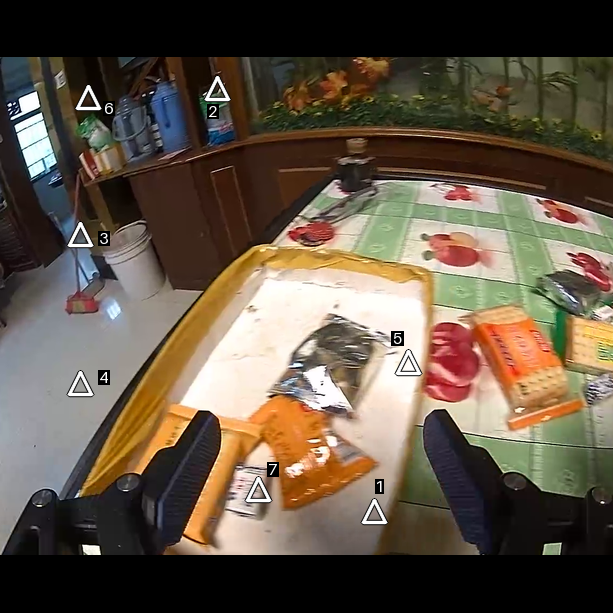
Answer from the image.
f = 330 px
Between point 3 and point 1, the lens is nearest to point 1.
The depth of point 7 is 18 centimetres.
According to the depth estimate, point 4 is 133 centimetres from the camera.
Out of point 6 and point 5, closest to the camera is point 5.
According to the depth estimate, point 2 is 117 centimetres from the camera.
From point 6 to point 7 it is 216 centimetres.
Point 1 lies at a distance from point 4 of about 167 centimetres.
